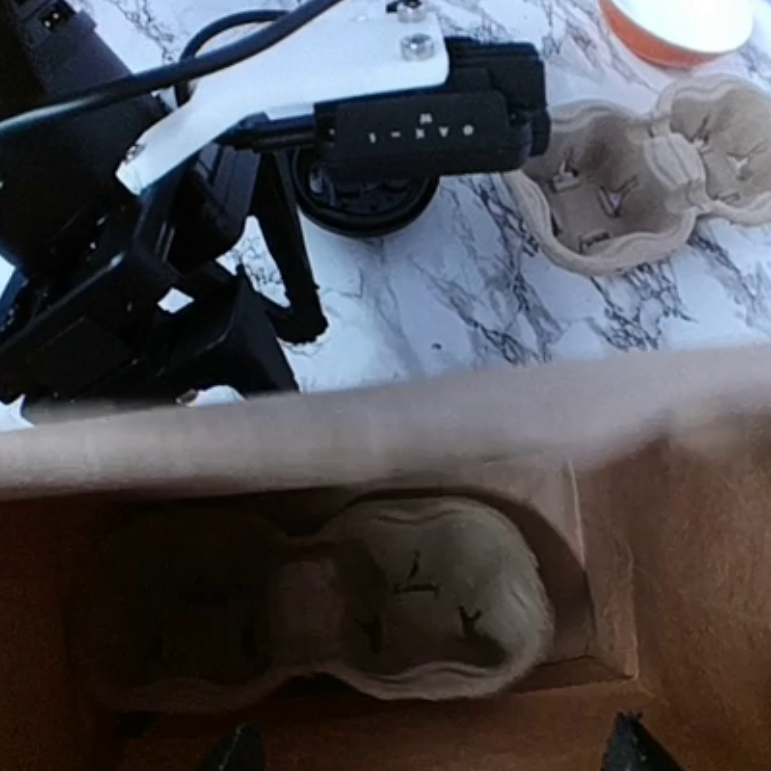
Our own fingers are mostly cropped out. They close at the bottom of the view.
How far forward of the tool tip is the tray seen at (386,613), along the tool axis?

The tray seen at (386,613) is 15.3 centimetres ahead.

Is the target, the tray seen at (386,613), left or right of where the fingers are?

left

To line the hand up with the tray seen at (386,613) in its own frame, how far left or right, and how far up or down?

It's 1.8 centimetres to the left and 10.7 centimetres down.

